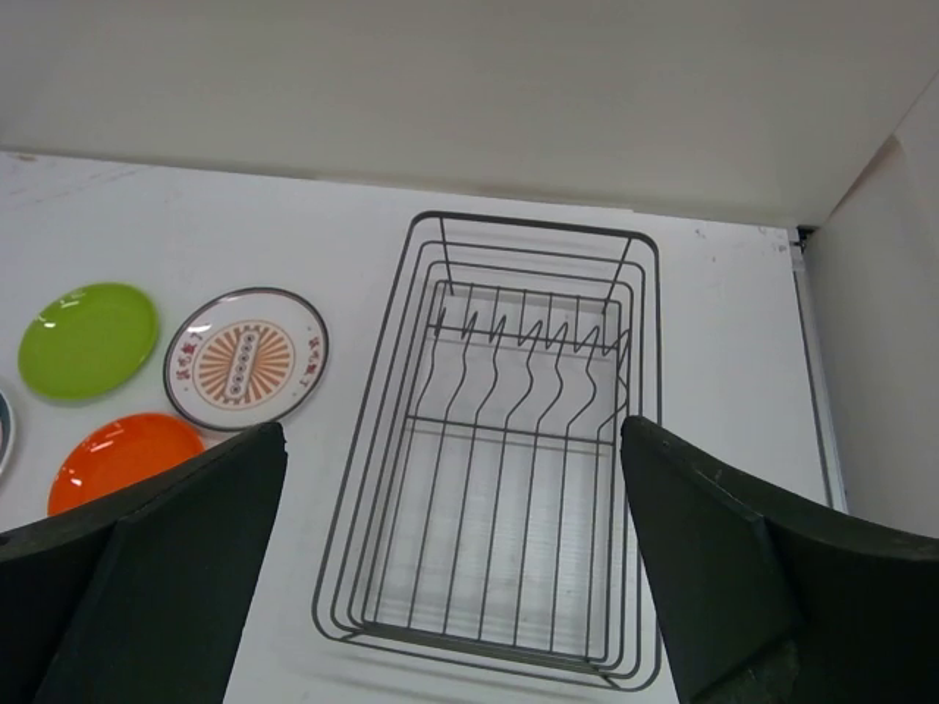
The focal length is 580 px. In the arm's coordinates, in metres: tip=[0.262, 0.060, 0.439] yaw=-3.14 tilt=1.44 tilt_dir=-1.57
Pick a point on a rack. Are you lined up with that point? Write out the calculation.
Rack: pixel (480, 543)
Where the gripper would land if lowered straight down: (479, 634)
Error right in the image ≈ 0.002 m
Error up in the image ≈ 0.078 m
Image right, in the arm's axes = (cos(yaw), sin(yaw)) = (cos(-3.14), sin(-3.14)) = (-1.000, -0.002)
Image up, in the arm's axes = (-sin(yaw), cos(yaw)) = (0.002, -1.000)
Move = error right · image right + error up · image up = 0.002 · (-1.000, -0.002) + 0.078 · (0.002, -1.000) = (-0.002, -0.078) m
Goal = tip + move = (0.262, 0.060) + (-0.002, -0.078) = (0.260, -0.018) m
Length of the move = √((-0.002)² + (-0.078)²) = 0.078 m
Lined up (within 0.02 m)? 0.078 ≥ 0.02, so no
